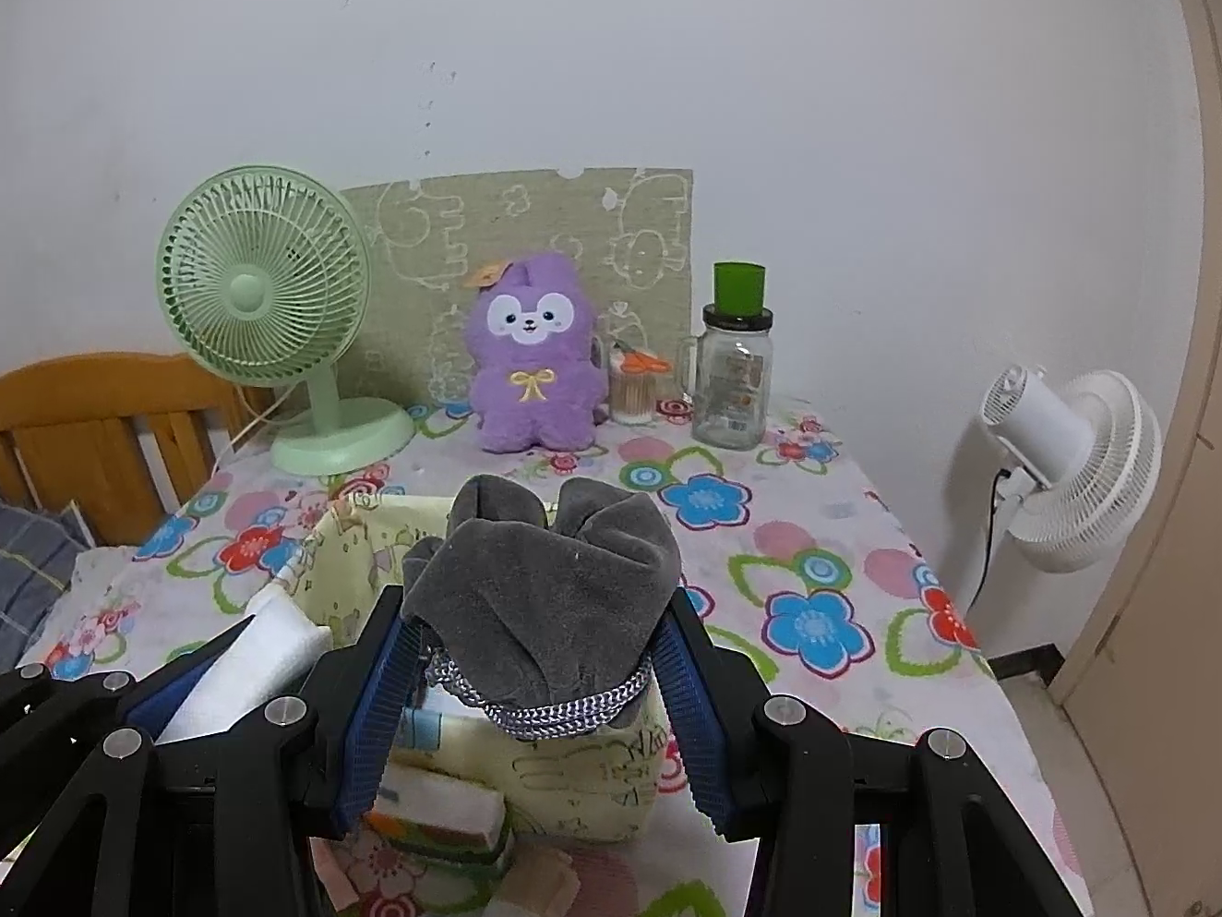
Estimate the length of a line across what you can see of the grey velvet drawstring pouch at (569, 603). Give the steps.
Actual size ~ 4.8 cm
Opposite edges: (404, 597), (665, 607)
Size in pixels = sqrt((665 - 404)**2 + (607 - 597)**2) = 261 px
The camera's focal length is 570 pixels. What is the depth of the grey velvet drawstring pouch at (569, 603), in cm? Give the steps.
Distance = focal length * actual size / size in pixels = 570 * 4.8 / 261 = 10.5 cm
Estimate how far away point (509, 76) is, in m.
0.533
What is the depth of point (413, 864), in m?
0.217
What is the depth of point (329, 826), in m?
0.062
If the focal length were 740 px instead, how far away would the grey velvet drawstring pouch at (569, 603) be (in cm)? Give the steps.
Distance = focal length * actual size / size in pixels = 740 * 4.8 / 261 = 13.6 cm
